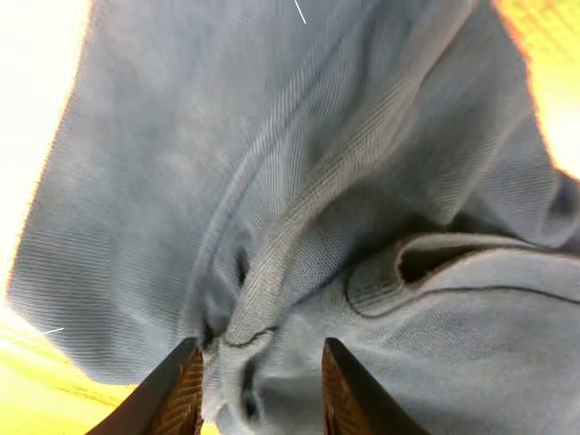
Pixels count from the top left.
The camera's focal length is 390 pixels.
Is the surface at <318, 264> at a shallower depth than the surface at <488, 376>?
yes
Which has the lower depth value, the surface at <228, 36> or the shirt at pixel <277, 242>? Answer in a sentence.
When the surface at <228, 36> and the shirt at pixel <277, 242> are compared by distance to the camera, the closer is the surface at <228, 36>.
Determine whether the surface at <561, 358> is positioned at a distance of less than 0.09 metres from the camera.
no
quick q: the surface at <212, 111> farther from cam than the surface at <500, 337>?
no
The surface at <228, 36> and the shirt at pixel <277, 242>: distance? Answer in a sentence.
The distance from the surface at <228, 36> to the shirt at pixel <277, 242> is 0.076 metres.
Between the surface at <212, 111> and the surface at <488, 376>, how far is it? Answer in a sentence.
The direct distance between the surface at <488, 376> and the surface at <212, 111> works out to 0.190 metres.
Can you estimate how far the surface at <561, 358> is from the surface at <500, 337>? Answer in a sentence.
The actual distance between the surface at <500, 337> and the surface at <561, 358> is close to 0.042 metres.
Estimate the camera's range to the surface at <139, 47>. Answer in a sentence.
In camera coordinates, the surface at <139, 47> has a depth of 0.125 metres.
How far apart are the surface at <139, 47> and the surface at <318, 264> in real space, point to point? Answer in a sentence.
The distance of the surface at <139, 47> from the surface at <318, 264> is about 0.102 metres.
